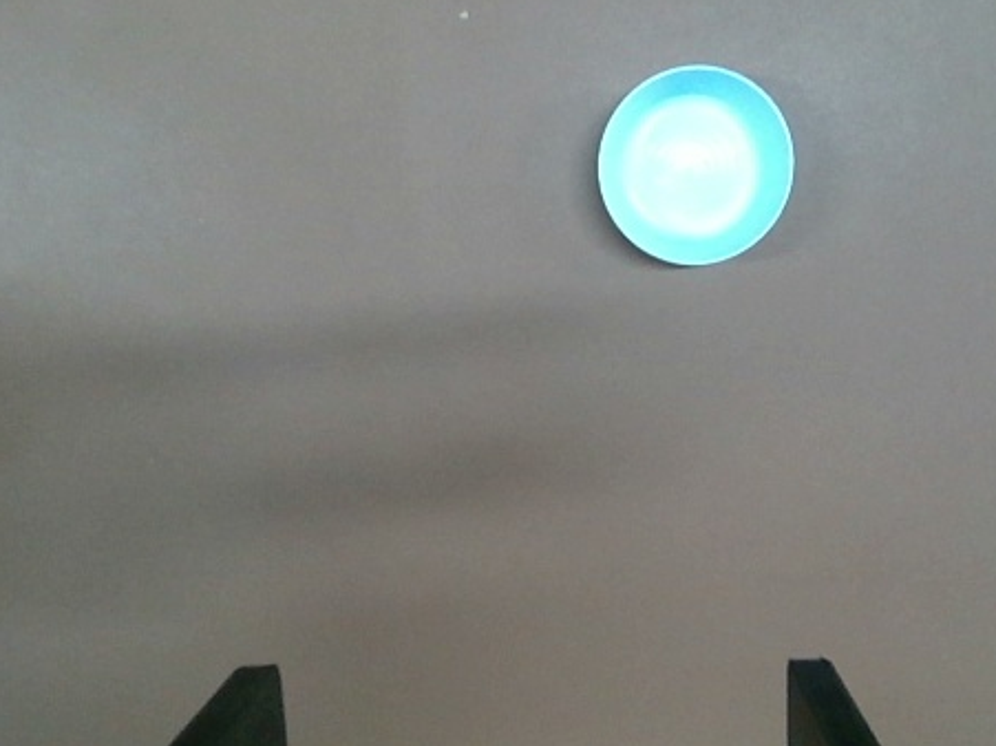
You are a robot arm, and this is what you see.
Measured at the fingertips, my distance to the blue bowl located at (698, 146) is 44.9 centimeters.
